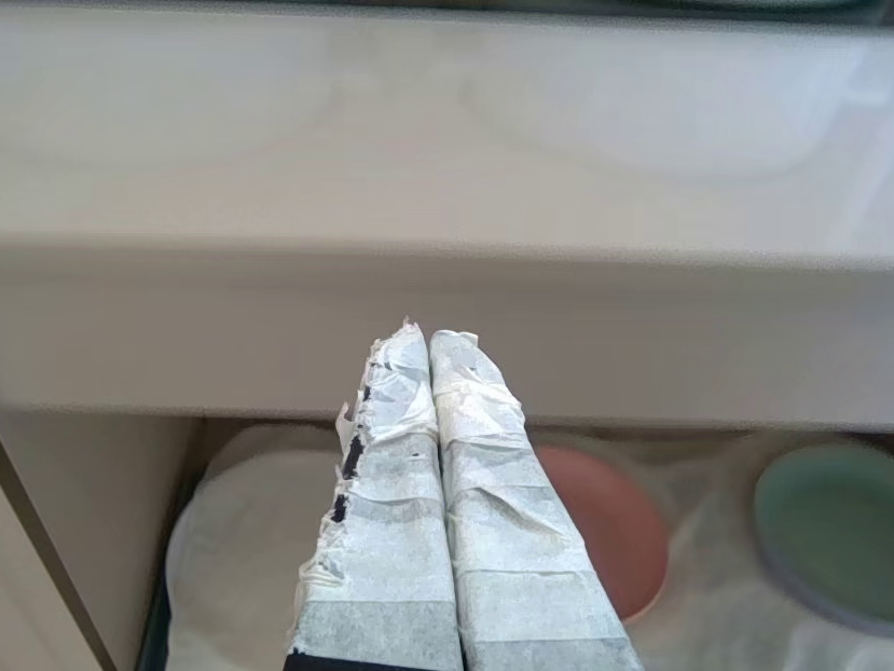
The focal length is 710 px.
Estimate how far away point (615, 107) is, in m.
0.366
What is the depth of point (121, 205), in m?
0.278
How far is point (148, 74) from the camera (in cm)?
37.3
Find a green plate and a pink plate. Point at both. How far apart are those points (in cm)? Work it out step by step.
Green plate: at (870, 539), depth ≈ 67.6 cm
Pink plate: at (604, 529), depth ≈ 69.7 cm
Offset across the image ≈ 25.3 cm
Depth offset = 69.7 − 67.6 = 2.1 cm
Distance = √(offset across the image² + depth offset²) = √(25.3² + 2.1²) = 25.4 cm
